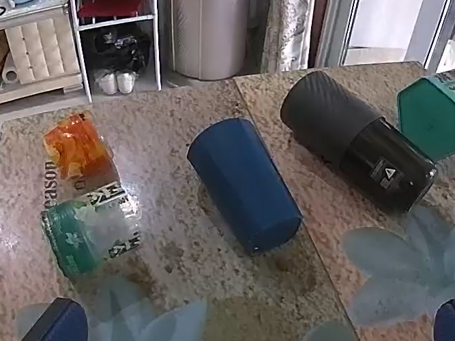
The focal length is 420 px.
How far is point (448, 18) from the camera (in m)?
1.093
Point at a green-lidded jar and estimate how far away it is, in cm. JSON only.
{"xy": [90, 232], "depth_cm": 31.9}
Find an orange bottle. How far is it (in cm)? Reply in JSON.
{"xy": [76, 150], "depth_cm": 38.5}
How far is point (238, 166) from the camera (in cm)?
37.4
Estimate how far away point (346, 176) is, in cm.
46.6
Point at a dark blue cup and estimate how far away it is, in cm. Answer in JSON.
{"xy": [245, 194], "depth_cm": 36.2}
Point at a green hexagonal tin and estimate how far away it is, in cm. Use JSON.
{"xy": [448, 112], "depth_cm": 43.8}
